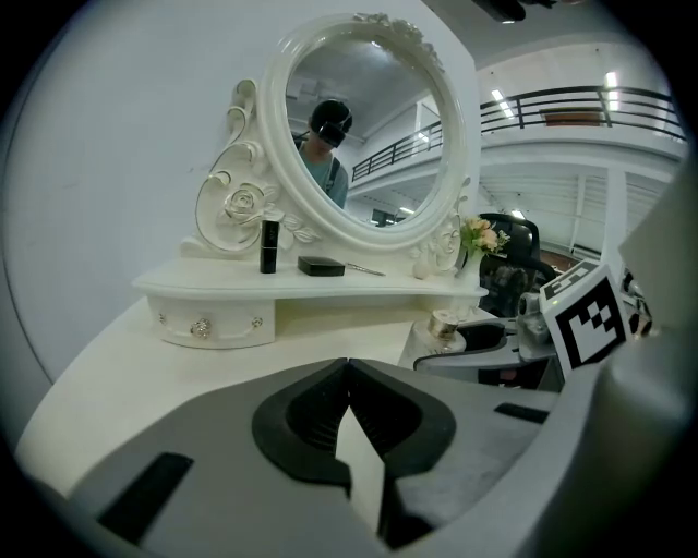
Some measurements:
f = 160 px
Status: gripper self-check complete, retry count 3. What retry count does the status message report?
The status message reports a retry count of 3.
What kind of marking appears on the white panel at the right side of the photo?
It bears a black-and-white, blocky square marker pattern.
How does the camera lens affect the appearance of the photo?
Fisheye distortion with dark corners.
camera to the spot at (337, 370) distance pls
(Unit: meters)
approximately 0.091 metres
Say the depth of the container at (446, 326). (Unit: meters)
approximately 0.158 metres
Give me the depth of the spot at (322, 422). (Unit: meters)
approximately 0.074 metres
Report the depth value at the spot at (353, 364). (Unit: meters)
approximately 0.095 metres
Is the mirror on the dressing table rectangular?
No, the mirror is oval.
